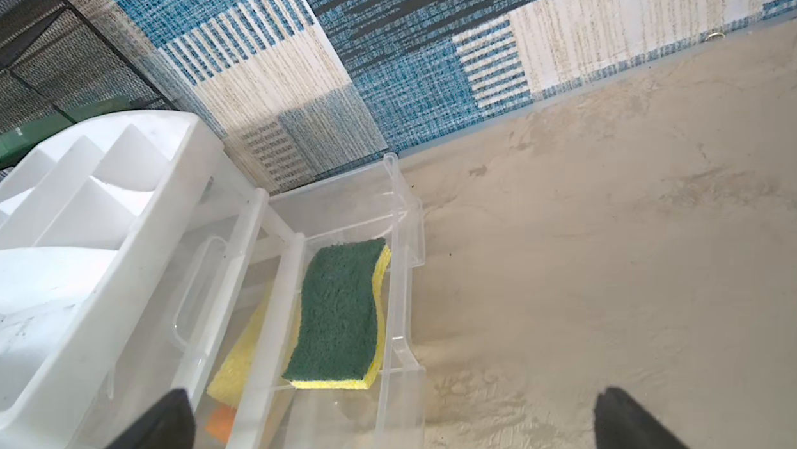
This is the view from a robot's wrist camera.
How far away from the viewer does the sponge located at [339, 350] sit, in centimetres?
Roughly 31.2 cm

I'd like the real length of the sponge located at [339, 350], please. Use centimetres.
Roughly 11.0 cm

